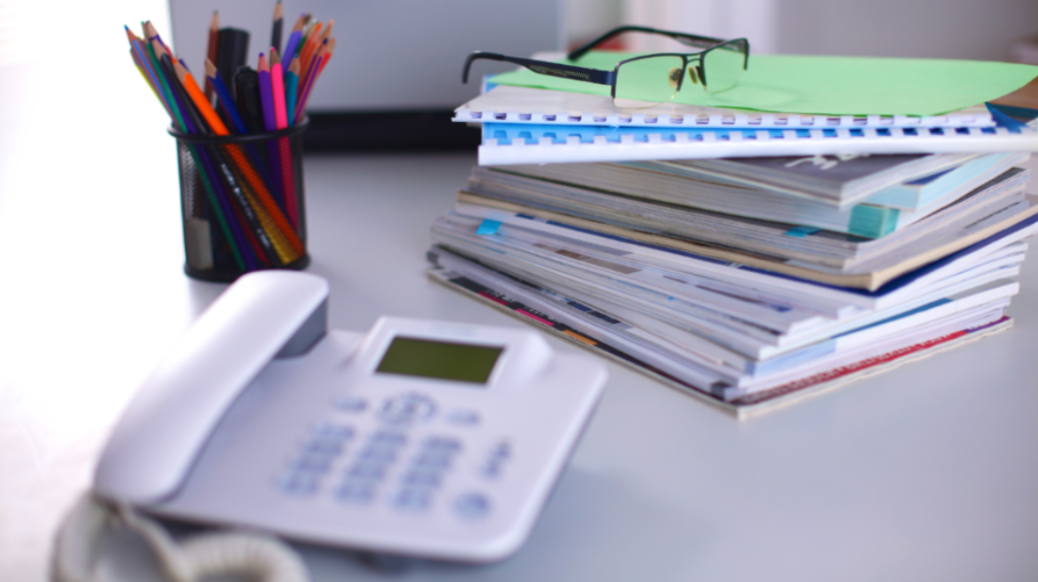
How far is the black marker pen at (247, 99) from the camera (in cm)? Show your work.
Edges: (244, 65), (252, 133)
Actual size across the line of sight ≈ 5.0 cm
Size in the image = √((252 − 244)² + (133 − 65)²) = 68 px
Focal length ≈ 790 px
Distance from the camera = focal length × actual size / size in the image = 790 × 5.0 / 68 = 58.1 cm
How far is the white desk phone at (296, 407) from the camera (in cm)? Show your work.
Edges: (114, 424), (585, 424)
Actual size across the line of sight ≈ 19.6 cm
Size in the image = 585 − 114 = 471 px
Distance from the camera = focal length × actual size / size in the image = 790 × 19.6 / 471 = 32.9 cm
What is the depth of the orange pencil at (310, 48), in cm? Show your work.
Edges: (322, 23), (300, 69)
Actual size across the line of sight ≈ 3.9 cm
Size in the image = √((322 − 300)² + (69 − 23)²) = 51 px
Distance from the camera = focal length × actual size / size in the image = 790 × 3.9 / 51 = 60.4 cm
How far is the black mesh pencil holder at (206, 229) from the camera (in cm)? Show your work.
Edges: (231, 135), (230, 282)
Actual size across the line of sight ≈ 11.2 cm
Size in the image = √((231 − 230)² + (282 − 135)²) = 147 px
Distance from the camera = focal length × actual size / size in the image = 790 × 11.2 / 147 = 60.2 cm
